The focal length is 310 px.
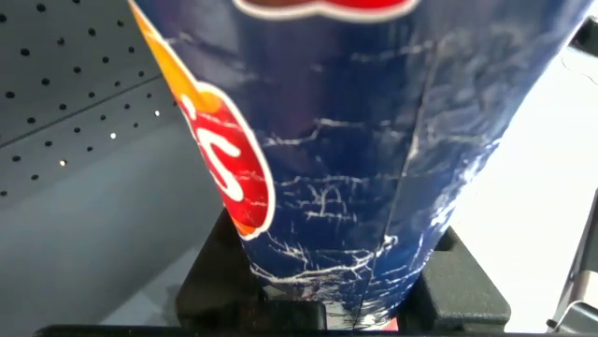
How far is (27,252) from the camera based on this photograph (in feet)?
0.73

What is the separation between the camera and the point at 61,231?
23.7cm

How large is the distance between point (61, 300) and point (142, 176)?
115 millimetres

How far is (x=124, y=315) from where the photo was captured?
0.664 feet

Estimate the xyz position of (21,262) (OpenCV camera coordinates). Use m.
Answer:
(-0.198, 0.062, 0.217)

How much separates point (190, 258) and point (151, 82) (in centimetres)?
18.7

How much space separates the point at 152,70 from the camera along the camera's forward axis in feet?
1.00

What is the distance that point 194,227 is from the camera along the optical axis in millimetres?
253

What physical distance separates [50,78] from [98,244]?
13.9 cm

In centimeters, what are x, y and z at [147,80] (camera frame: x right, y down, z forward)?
(-15.2, -9.5, 30.7)

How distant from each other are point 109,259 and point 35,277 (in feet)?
0.15

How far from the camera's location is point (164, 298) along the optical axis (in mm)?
213

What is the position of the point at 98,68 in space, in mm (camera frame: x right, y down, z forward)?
(-175, -93, 266)

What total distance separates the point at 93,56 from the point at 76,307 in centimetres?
19.9

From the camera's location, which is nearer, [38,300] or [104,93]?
[38,300]

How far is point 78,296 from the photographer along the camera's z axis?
0.680 ft

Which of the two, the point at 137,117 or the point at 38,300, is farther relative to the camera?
the point at 137,117

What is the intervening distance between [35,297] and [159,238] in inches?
3.23

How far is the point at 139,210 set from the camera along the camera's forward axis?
25.8 centimetres

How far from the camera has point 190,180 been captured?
0.934 feet
